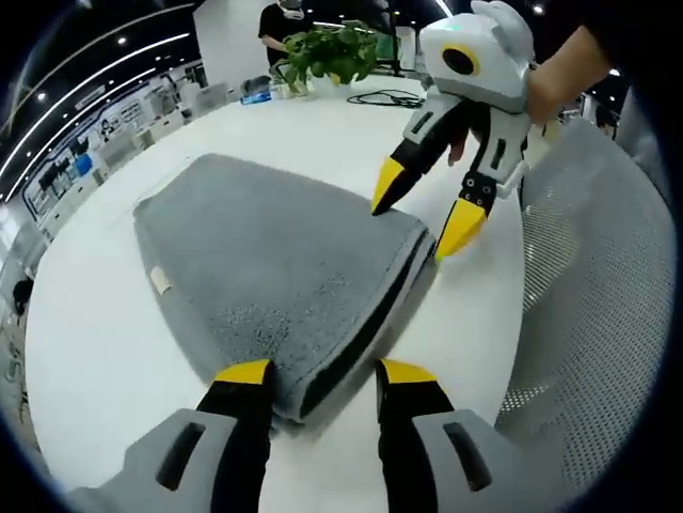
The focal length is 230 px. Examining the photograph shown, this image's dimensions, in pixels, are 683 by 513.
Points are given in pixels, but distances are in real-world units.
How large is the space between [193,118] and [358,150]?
9.018 feet

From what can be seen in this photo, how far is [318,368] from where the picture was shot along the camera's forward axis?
0.112 m

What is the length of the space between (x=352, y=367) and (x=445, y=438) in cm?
7.8

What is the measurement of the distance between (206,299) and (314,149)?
0.895ft

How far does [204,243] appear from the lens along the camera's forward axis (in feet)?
0.629

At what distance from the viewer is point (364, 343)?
0.125m

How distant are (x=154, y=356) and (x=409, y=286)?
0.686ft

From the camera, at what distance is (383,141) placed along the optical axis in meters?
0.330

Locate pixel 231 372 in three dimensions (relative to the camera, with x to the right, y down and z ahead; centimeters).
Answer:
(-4.8, 5.2, 8.8)

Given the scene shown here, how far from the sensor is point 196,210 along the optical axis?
0.228 metres

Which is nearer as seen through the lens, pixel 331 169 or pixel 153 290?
pixel 153 290

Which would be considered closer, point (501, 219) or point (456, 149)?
point (456, 149)

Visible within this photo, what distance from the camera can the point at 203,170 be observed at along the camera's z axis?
0.947 ft

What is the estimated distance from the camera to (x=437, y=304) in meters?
0.149

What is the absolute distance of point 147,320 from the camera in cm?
14.9

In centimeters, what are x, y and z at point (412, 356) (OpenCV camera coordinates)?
(4.9, 6.1, 12.7)

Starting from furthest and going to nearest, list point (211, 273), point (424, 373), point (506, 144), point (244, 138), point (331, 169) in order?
point (244, 138)
point (331, 169)
point (211, 273)
point (506, 144)
point (424, 373)

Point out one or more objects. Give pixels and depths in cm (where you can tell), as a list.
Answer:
- black cable (390,98)
- white table (85,353)
- potted plant (336,53)
- grey towel (267,246): 17.8 cm
